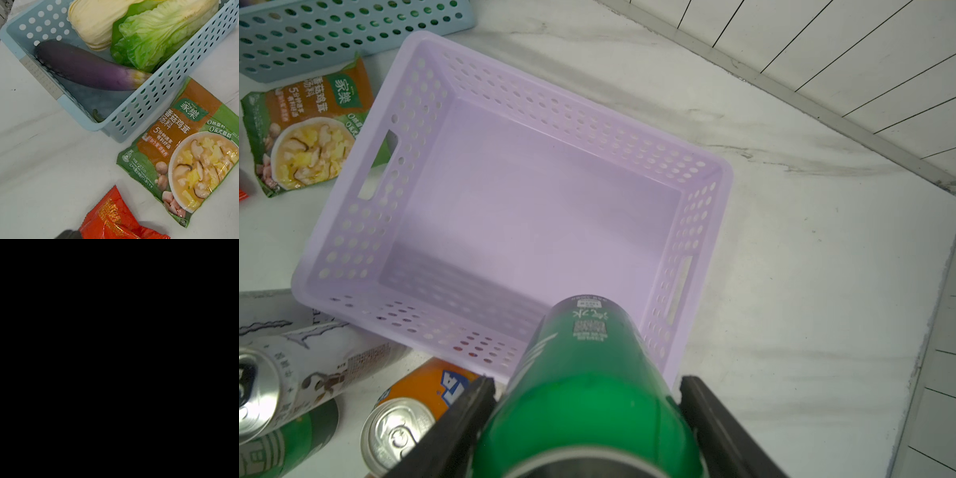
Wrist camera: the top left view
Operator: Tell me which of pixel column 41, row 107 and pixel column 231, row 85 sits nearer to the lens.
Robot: pixel column 231, row 85
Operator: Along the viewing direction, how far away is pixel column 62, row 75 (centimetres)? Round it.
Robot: approximately 37 cm
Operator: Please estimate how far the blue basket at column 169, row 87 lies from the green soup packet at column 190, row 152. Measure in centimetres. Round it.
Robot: approximately 9 cm
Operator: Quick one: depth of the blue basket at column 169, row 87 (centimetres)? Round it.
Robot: approximately 34 cm
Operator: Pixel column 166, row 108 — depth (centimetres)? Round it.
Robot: approximately 35 cm
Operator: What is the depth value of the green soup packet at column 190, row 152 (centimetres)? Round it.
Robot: approximately 31 cm
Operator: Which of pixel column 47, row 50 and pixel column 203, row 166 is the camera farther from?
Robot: pixel column 47, row 50
